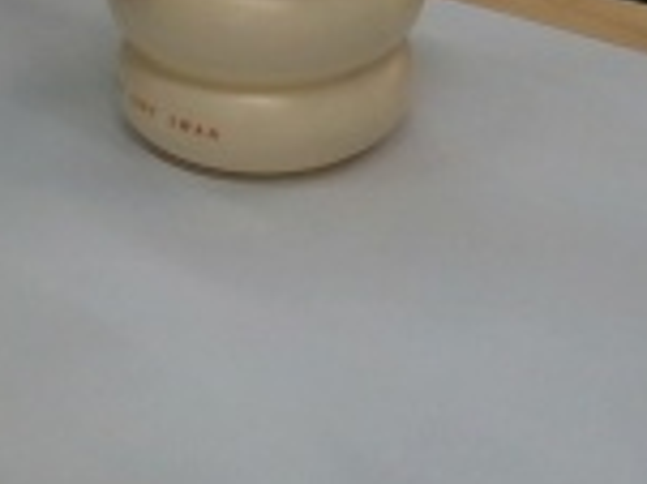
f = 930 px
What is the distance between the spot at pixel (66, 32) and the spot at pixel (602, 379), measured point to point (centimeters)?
26.1 cm
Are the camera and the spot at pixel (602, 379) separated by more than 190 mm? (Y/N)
Y
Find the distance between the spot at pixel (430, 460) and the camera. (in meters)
0.216 m
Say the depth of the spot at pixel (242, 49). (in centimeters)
27.2 cm
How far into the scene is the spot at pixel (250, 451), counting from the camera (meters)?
0.215 m
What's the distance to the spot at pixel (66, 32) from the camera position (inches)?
15.3 in
